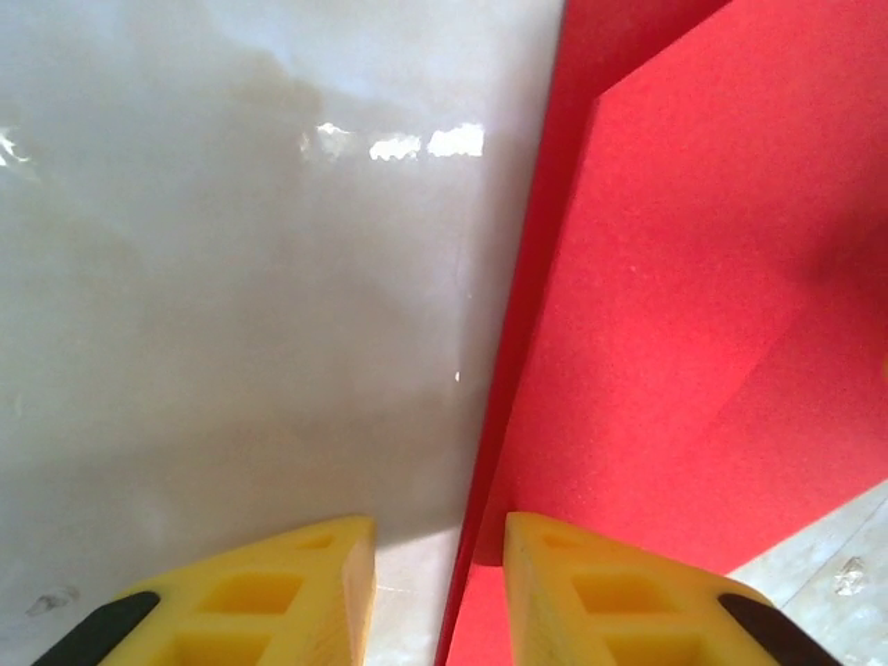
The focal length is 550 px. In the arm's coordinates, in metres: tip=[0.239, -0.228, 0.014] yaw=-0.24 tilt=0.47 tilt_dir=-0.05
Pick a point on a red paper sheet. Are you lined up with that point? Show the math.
Red paper sheet: pixel (698, 410)
Spot straight below the gripper: (431, 524)
Offset right in the picture ≈ 0.055 m
Offset up in the picture ≈ 0.014 m
Picture right, in the arm's axes = (cos(yaw), sin(yaw)) = (cos(-0.24), sin(-0.24)) = (0.971, -0.238)
Picture up, in the arm's axes = (-sin(yaw), cos(yaw)) = (0.238, 0.971)
Move = offset right × picture right + offset up × picture up = 0.055 × (0.971, -0.238) + 0.014 × (0.238, 0.971) = (0.057, 0.001) m
Target = tip + move = (0.239, -0.228) + (0.057, 0.001) = (0.296, -0.227) m
Length of the move = √(0.057² + 0.001²) = 0.057 m
Lined up (within 0.02 m)? 0.057 ≥ 0.02, so no
